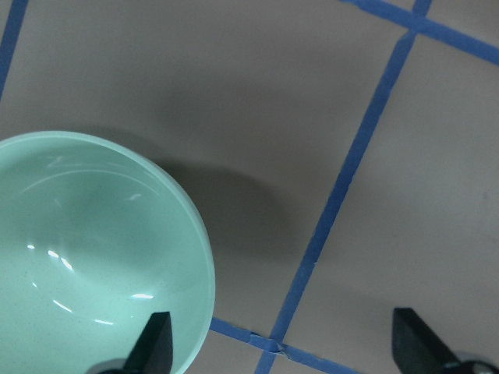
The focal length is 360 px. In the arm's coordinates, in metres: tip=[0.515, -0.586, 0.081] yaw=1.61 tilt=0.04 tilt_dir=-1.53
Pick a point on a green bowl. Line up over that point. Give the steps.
Green bowl: at (104, 245)
Going straight down, the gripper lands at: (276, 259)
Offset right in the picture ≈ -0.113 m
Offset up in the picture ≈ 0.013 m
Picture right, in the arm's axes = (cos(yaw), sin(yaw)) = (cos(1.61), sin(1.61)) = (-0.039, 0.999)
Picture up, in the arm's axes = (-sin(yaw), cos(yaw)) = (-0.999, -0.039)
Move = offset right × picture right + offset up × picture up = -0.113 × (-0.039, 0.999) + 0.013 × (-0.999, -0.039) = (-0.009, -0.113) m
Target = tip + move = (0.515, -0.586) + (-0.009, -0.113) = (0.506, -0.699) m
Length of the move = √((-0.009)² + (-0.113)²) = 0.113 m
Lined up before moving (within 0.02 m)? 0.113 ≥ 0.02, so no
